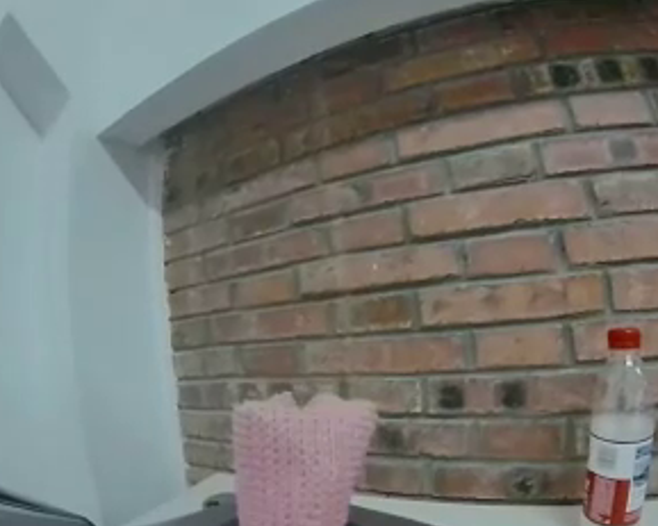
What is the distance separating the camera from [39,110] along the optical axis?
563 mm

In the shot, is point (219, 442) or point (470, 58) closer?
point (470, 58)

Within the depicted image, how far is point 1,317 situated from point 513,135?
847mm

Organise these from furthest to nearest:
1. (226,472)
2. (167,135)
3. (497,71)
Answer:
1. (167,135)
2. (226,472)
3. (497,71)

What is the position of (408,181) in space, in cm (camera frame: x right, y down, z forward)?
(11.1, -11.6, 48.8)

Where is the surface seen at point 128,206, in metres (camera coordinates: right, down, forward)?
(-0.389, -0.125, 0.625)

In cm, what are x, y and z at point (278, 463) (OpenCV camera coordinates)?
(-1.0, 4.1, 6.2)

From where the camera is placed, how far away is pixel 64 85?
1.756 feet

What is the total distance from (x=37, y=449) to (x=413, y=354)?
2.074ft

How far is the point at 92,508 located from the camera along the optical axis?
40.8 cm

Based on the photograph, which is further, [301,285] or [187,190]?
[187,190]

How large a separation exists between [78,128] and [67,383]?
1.539 feet

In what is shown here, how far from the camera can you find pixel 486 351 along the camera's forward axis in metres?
0.408

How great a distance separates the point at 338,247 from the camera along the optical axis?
20.22 inches

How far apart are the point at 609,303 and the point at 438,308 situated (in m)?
0.213

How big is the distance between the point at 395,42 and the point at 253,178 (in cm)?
32.1

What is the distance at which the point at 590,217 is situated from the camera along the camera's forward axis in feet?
1.265

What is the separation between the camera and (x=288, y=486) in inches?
2.40

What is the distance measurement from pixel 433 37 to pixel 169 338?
702 millimetres

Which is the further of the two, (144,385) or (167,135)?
(167,135)

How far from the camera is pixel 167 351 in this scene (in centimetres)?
62.2

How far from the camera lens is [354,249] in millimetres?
503

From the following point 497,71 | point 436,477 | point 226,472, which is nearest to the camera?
point 436,477
